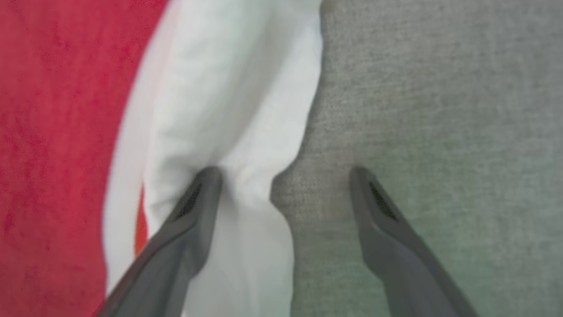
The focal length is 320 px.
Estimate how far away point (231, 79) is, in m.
0.099
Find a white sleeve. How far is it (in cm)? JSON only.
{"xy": [234, 88], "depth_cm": 10.2}
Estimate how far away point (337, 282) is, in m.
0.108
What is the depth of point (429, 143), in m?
0.102
